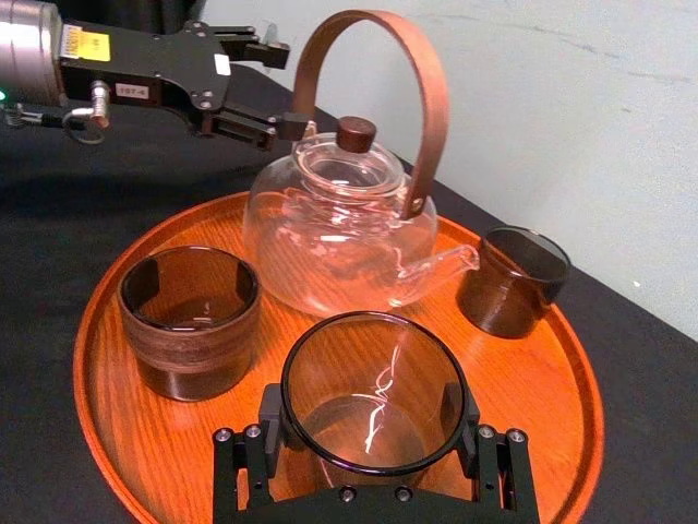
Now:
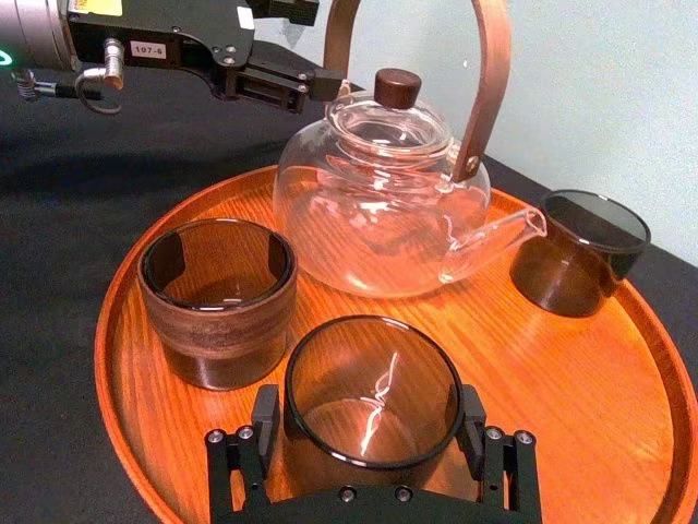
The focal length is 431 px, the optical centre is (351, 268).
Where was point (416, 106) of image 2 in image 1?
[372, 149]
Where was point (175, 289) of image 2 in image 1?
[149, 309]
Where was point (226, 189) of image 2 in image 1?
[198, 213]
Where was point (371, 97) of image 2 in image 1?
[333, 139]
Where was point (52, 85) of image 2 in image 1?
[39, 116]
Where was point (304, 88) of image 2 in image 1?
[274, 131]
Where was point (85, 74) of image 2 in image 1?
[73, 113]
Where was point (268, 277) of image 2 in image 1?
[236, 300]
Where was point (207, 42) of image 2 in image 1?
[186, 86]
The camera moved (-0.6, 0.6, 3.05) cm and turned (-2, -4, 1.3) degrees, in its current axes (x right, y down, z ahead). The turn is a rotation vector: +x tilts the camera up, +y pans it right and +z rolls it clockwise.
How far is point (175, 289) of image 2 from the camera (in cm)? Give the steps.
Match in image 1: (149, 309)
Lens distortion: small
With the camera's turn undone = (149, 309) rotated by (2, 4, -1.3) degrees = (186, 297)
Shift in x = 186 − 175 = 11 px
Pixels from centre = 186 − 351 = -165 px
Depth = (focal length × move right − pixels from centre × move ahead) ÷ shift = (431 × (-0.6) − (-165) × 3.05) ÷ 11 = (-258.6 − (-503.25)) ÷ 11 = 244.65 ÷ 11 = 22.2 cm
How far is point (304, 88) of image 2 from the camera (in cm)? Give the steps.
Match in image 1: (274, 131)
Lens distortion: small
With the camera's turn undone = (274, 131) rotated by (2, 4, -1.3) degrees = (301, 117)
Shift in y = 117 − 88 = 29 px
Pixels from centre = 117 − 268 = -151 px
Depth = (focal length × move down − pixels from centre × move ahead) ÷ shift = (431 × 0.6 − (-151) × 3.05) ÷ 29 = (258.6 − (-460.55)) ÷ 29 = 719.15 ÷ 29 = 24.8 cm
